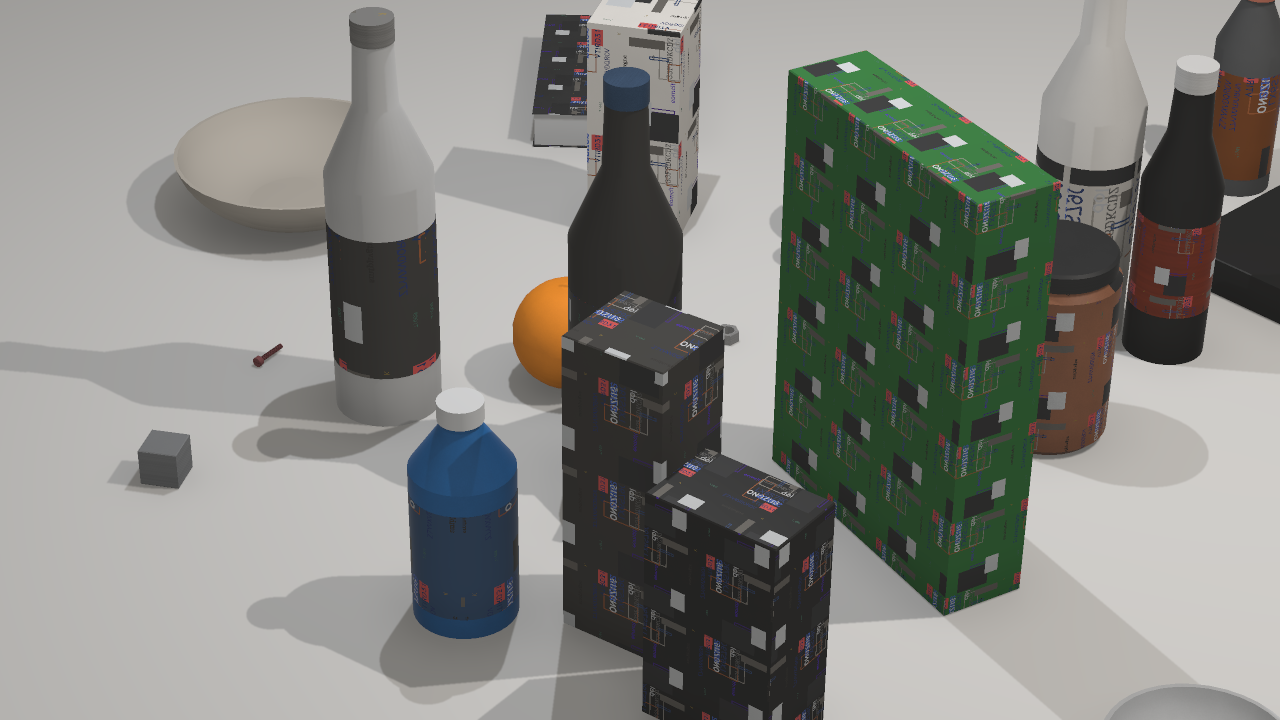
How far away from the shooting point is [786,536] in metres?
1.565

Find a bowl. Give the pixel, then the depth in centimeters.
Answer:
(263, 162), 226.7 centimeters

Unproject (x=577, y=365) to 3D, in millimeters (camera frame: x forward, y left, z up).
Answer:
(1651, 37, -3)

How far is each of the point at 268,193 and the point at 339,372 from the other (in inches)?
13.01

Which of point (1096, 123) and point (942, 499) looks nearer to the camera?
point (942, 499)

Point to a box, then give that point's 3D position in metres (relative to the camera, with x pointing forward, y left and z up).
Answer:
(911, 325), at (1.712, -0.169, 0.021)

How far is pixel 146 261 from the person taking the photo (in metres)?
2.148

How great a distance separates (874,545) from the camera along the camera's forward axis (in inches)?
71.91

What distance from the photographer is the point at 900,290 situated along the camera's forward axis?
171.3 cm

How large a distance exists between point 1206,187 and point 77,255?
2.843 feet

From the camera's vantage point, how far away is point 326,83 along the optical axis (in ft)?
7.920

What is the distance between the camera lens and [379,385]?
1.935 meters

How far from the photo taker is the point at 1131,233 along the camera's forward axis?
202.4 cm

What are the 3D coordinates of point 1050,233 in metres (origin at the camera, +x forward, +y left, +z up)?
(1.654, -0.247, 0.076)

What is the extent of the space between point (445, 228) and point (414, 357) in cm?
28.5

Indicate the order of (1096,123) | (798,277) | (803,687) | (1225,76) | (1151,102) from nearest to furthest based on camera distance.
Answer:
(803,687)
(798,277)
(1096,123)
(1225,76)
(1151,102)

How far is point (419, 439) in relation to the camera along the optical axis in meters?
1.940

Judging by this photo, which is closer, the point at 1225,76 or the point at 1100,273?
the point at 1100,273

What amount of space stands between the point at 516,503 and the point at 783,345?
0.799 feet
